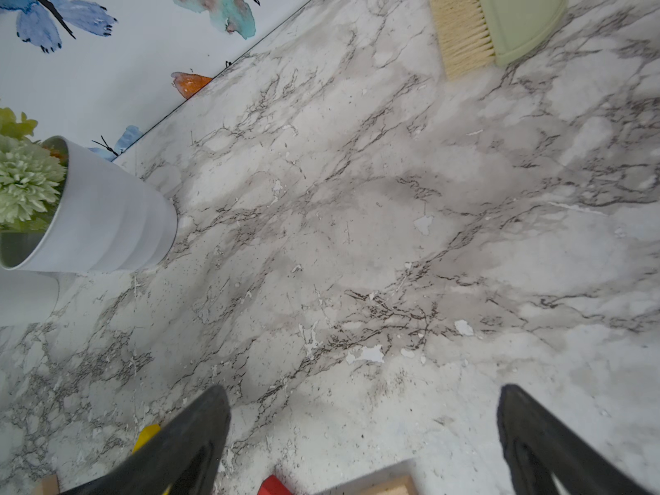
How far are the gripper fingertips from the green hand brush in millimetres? 281
